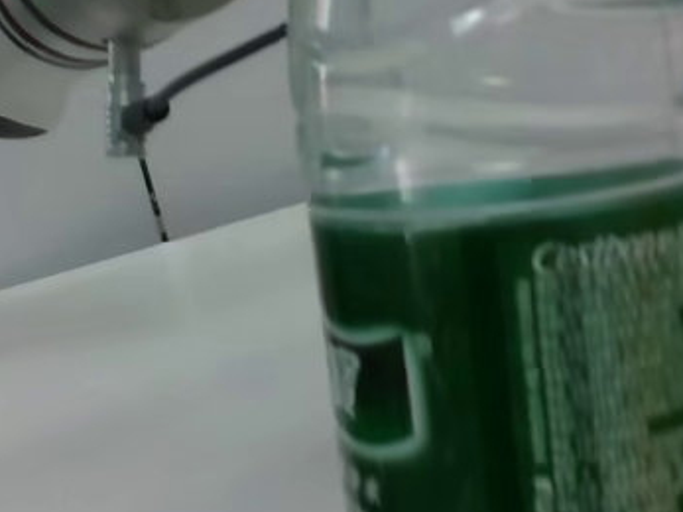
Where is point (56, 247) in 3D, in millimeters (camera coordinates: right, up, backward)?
(-184, 6, -764)

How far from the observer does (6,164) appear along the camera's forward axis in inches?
29.08

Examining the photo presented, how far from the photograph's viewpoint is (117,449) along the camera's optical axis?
1.690 feet

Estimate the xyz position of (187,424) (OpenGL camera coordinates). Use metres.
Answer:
(-0.068, -0.074, -0.525)

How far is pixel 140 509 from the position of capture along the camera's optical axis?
47.0cm

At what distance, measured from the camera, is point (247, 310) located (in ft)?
2.056

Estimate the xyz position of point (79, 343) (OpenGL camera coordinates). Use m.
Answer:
(-0.139, -0.047, -0.630)

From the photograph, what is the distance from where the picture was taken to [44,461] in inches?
20.41

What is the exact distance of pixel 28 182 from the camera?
0.747 metres

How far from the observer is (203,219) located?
798 millimetres

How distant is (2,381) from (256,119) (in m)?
0.260

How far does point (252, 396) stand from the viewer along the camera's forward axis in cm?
53.6

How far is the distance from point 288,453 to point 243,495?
3.1 centimetres

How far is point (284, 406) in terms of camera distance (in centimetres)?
52.1
